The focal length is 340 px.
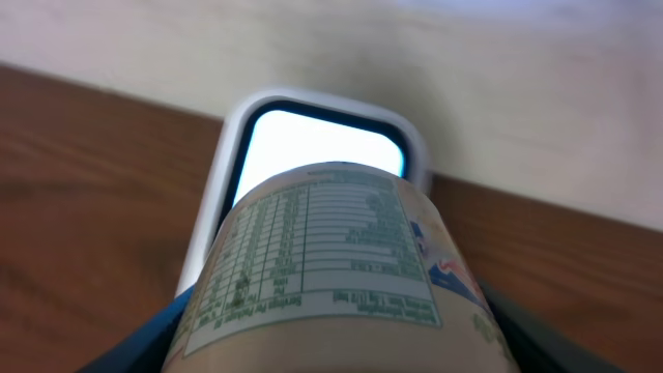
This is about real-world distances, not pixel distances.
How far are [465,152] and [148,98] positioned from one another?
0.718 ft

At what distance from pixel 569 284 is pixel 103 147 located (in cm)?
30.6

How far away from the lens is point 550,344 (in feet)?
0.192

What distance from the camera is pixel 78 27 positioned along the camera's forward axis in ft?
0.684

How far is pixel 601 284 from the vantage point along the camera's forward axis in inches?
8.49

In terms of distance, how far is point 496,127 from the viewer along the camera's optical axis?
7.94 inches

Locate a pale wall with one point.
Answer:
(436, 52)

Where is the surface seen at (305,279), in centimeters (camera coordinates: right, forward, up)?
(-0.4, 6.2, -1.7)

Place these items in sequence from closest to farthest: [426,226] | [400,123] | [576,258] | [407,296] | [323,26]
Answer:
[407,296] < [426,226] < [400,123] < [323,26] < [576,258]

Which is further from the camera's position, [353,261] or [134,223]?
[134,223]

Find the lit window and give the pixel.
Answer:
(326,140)

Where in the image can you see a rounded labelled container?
(337, 296)

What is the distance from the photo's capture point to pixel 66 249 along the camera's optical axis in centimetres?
17.8

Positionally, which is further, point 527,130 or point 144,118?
point 144,118

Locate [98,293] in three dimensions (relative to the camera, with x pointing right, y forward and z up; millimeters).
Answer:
(-118, 171, -56)

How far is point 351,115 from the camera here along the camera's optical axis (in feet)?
0.481

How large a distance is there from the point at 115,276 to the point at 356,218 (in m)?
0.161

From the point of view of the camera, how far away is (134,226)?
18.8 centimetres

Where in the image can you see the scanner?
[209, 202]

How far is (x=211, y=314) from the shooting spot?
64 millimetres

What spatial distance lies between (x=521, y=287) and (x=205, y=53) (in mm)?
241
